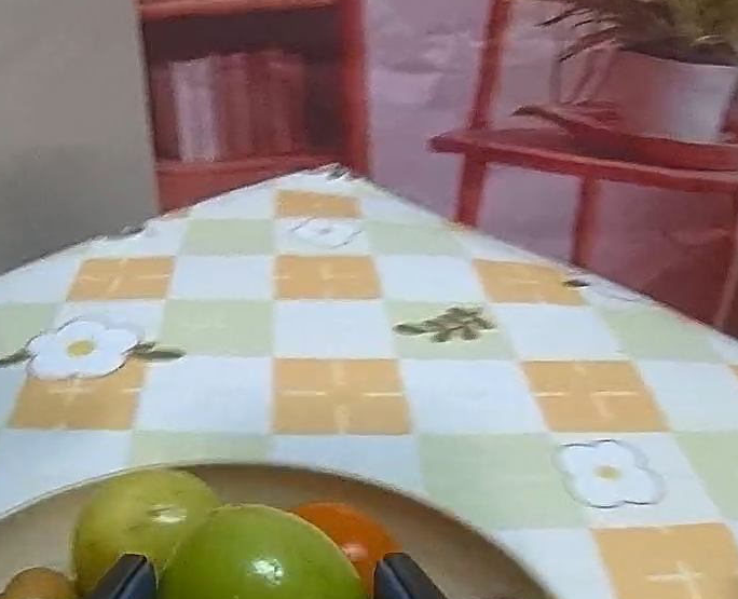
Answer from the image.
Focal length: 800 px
[INFO] the point at (615, 38) compared to the point at (60, 130), nearer: The point at (615, 38)
[INFO] the point at (584, 122) rearward offset from the point at (344, 394): 448 millimeters
[INFO] depth to the point at (153, 479): 211 millimeters
[INFO] point-to-point distance the point at (60, 130)–the point at (615, 38): 745 millimeters
[INFO] nearer item, the point at (491, 19) vs the point at (1, 218): The point at (491, 19)
[INFO] the point at (491, 19)–the point at (344, 394) distance: 518 millimeters
